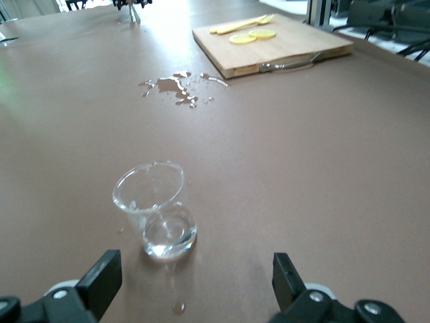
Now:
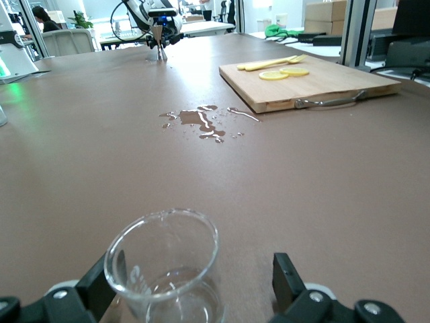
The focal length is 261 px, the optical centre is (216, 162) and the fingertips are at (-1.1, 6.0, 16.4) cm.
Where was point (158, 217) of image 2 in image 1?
[145, 168]
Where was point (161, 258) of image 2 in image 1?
[150, 199]
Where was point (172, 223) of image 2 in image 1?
[155, 172]
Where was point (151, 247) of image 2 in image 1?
[142, 192]
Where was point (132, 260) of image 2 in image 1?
[129, 200]
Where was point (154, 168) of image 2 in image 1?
[138, 134]
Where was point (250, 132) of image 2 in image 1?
[219, 96]
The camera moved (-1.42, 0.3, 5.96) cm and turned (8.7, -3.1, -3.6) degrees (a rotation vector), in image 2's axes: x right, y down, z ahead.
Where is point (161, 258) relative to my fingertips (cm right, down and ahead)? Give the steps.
Match in image 1: (150, 199)
Lens distortion: small
With the camera's turn undone = (150, 199) rotated by (-8.7, 3.1, 3.6) degrees = (159, 236)
Parallax in y = 236 − 258 = -22 px
Pixels from centre = 236 − 162 = 74 px
Depth = (focal length × move down − pixels from centre × move ahead) / parallax = (261 × 0.3 − 74 × 5.96) / (-22) = (78.3 − 441.04) / (-22) = -362.74 / (-22) = 16.5 cm
Right of the camera = (x − centre x) × depth / focal length = (161 − 216) × 16.5 / 261 = -3.5 cm
Down from the camera = (y − centre y) × depth / focal length = (258 − 162) × 16.5 / 261 = 6.1 cm
From the fingertips = (right, down, depth) − fingertips = (-3.5, 6.1, 16.5) − (-1.1, 6.0, 16.4) = (-2.4, 0.1, 0.1) cm
Would the fingertips close on that exact spot? maybe
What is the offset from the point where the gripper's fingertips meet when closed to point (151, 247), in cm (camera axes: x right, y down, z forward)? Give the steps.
Match in image 1: (142, 192)
Lens distortion: small
With the camera's turn undone = (142, 192) rotated by (-8.7, 3.1, 3.6) degrees = (152, 228)
Parallax in y = 228 − 247 = -19 px
Pixels from centre = 228 − 162 = 66 px
Depth = (focal length × move down − pixels from centre × move ahead) / parallax = (261 × 0.3 − 66 × 5.96) / (-19) = (78.3 − 393.36) / (-19) = -315.06 / (-19) = 16.6 cm
Right of the camera = (x − centre x) × depth / focal length = (151 − 216) × 16.6 / 261 = -4.1 cm
Down from the camera = (y − centre y) × depth / focal length = (247 − 162) × 16.6 / 261 = 5.4 cm
From the fingertips = (right, down, depth) − fingertips = (-4.1, 5.4, 16.6) − (-1.1, 6.0, 16.4) = (-3.0, -0.6, 0.2) cm
Would the fingertips close on that exact spot? maybe
